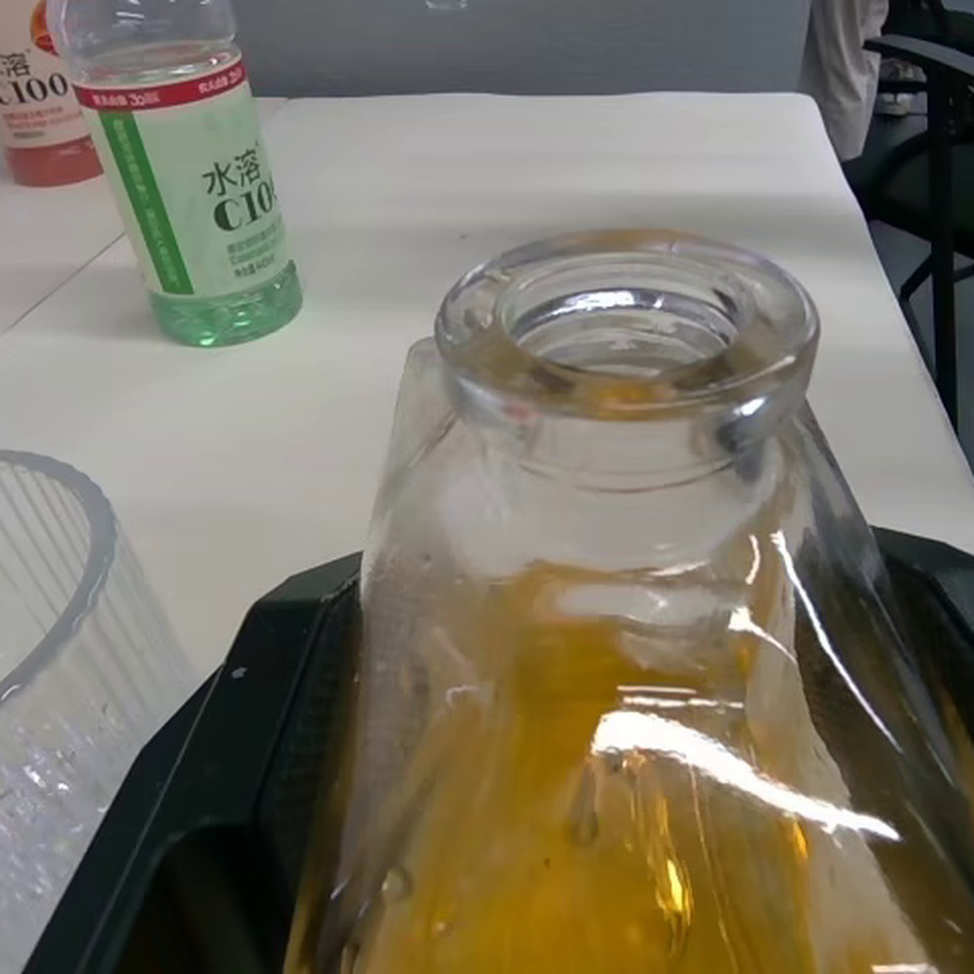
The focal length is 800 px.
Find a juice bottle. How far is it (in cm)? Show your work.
Pixel: (157, 72)
Edge pixels: (111, 180), (263, 143)
Apparent span = √((263 − 111)² + (180 − 143)²) = 156 px
Physical span ≈ 5.8 cm
Depth = focal length × physical span / apparent span = 800 × 5.8 / 156 = 29.7 cm
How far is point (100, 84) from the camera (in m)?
0.275
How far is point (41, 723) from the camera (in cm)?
9.5
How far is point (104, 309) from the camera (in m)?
0.372
